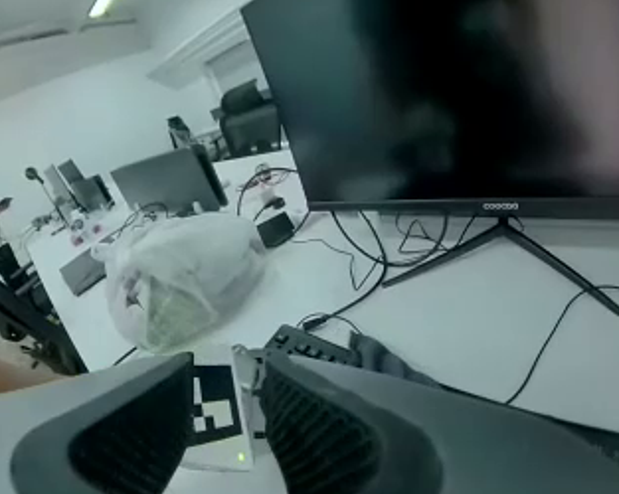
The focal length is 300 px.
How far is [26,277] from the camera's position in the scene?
161.3 cm

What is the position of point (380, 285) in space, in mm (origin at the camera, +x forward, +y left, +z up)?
(497, -115, -62)

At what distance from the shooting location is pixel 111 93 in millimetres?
3585

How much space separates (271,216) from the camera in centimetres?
74.6

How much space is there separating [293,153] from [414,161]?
19.8cm

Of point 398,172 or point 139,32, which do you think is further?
point 139,32

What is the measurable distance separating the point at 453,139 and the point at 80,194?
2.305 m

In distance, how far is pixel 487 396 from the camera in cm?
30.6

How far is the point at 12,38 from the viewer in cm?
226.1

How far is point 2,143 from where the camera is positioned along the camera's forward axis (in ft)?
8.167

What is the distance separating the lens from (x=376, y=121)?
1.293 feet

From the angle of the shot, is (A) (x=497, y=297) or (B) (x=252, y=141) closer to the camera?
(A) (x=497, y=297)

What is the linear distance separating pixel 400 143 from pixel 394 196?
8.4 cm

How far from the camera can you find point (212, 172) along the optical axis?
0.886 metres

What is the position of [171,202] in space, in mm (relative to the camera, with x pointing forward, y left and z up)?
(1072, 536, 169)

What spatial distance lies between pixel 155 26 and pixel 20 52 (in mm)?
2195

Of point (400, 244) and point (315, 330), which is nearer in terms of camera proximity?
point (315, 330)

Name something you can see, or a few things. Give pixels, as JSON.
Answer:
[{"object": "dark monitor", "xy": [511, 34]}]
